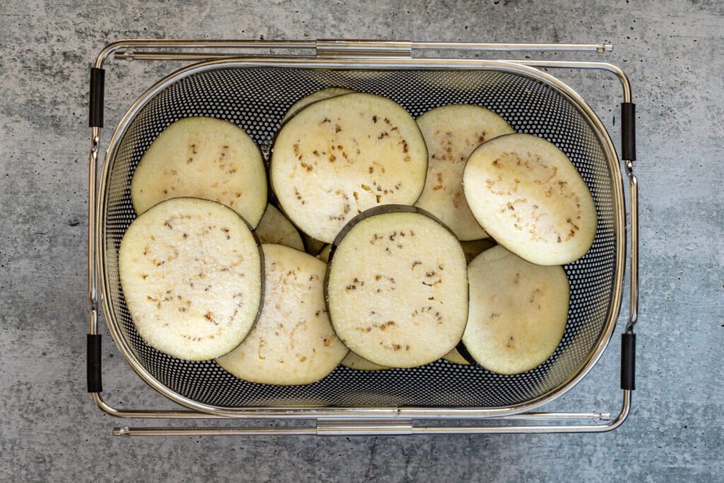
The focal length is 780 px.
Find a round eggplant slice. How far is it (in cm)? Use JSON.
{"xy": [398, 288], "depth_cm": 48.2}
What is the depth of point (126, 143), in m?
0.508
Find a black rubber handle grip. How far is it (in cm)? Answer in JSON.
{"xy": [96, 97], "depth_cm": 49.9}
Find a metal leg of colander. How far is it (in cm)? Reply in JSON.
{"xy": [388, 426], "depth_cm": 50.3}
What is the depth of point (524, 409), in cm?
51.2
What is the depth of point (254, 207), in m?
0.486
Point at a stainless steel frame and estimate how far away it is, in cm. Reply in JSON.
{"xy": [361, 417], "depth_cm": 51.3}
